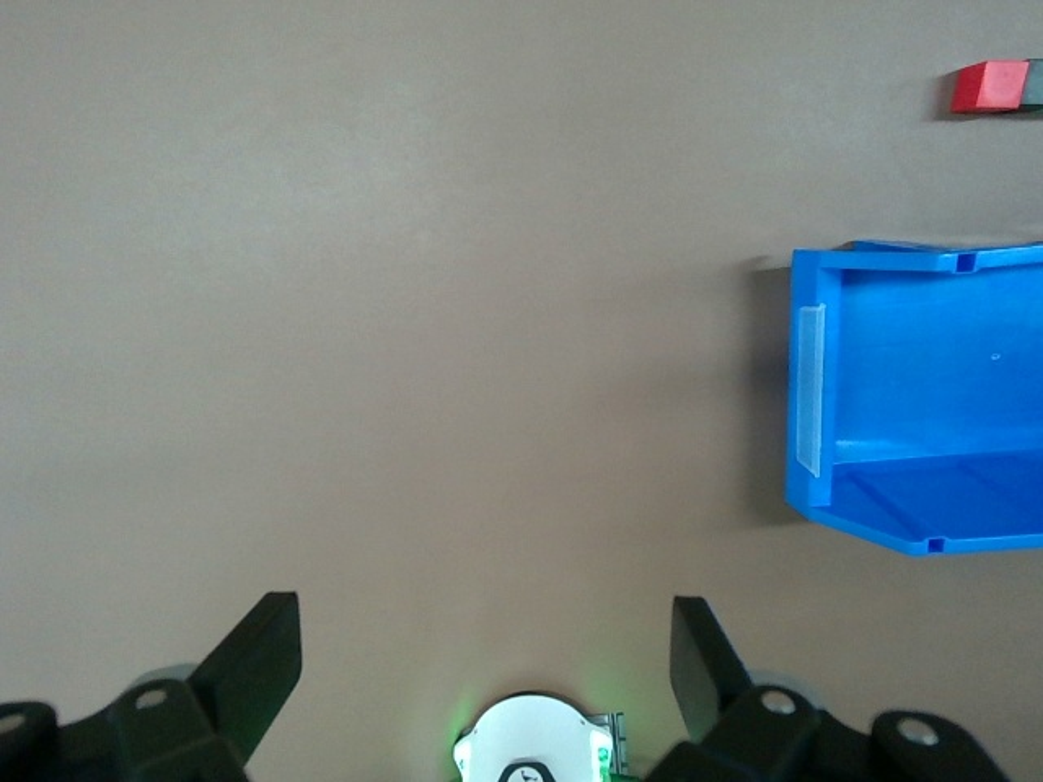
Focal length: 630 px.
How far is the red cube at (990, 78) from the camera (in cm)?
46.6
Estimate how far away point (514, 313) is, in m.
0.594
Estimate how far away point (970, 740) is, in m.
0.096
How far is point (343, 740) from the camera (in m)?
0.739
